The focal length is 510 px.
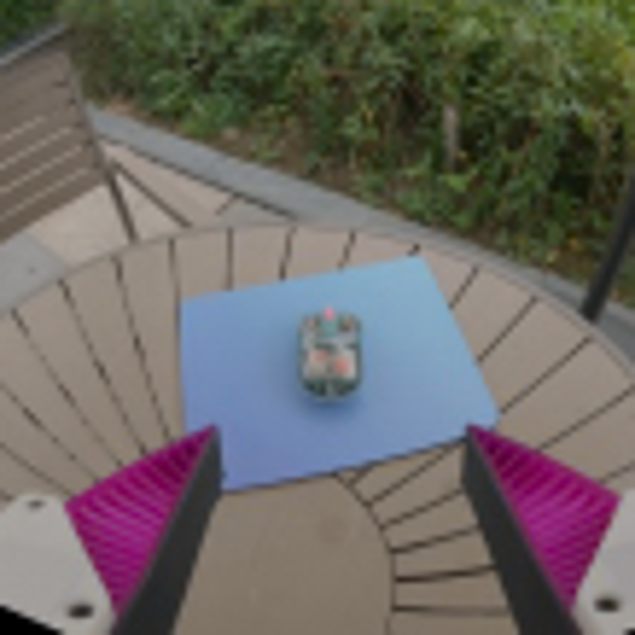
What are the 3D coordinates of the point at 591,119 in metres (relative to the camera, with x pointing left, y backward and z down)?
(-0.763, -1.192, -0.530)

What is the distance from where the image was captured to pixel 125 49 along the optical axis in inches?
84.85

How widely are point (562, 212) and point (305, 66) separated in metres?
1.069

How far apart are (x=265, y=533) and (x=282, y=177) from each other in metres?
1.652

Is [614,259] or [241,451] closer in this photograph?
[241,451]

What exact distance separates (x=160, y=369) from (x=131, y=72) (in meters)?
2.293

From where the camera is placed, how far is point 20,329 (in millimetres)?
508

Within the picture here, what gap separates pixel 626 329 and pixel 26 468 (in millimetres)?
1434

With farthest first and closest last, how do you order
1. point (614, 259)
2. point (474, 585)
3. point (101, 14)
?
point (101, 14)
point (614, 259)
point (474, 585)

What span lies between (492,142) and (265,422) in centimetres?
138.2

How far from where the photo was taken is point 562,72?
1.201 meters

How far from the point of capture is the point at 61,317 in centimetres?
51.9

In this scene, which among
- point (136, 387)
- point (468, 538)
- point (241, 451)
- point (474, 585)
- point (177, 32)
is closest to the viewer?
point (474, 585)

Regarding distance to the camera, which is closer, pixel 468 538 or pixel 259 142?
pixel 468 538

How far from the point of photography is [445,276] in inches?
20.58

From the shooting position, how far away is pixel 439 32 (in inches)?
59.69

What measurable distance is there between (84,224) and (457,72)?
1485 millimetres

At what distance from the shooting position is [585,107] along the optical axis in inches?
46.99

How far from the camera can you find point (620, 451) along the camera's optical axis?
0.380 m

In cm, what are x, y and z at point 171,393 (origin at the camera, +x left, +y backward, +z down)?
(13.3, -45.4, 7.2)

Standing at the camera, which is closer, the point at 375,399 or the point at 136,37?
the point at 375,399

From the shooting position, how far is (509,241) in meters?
1.582

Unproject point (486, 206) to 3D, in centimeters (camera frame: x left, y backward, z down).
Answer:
(-55.2, -157.5, -35.3)
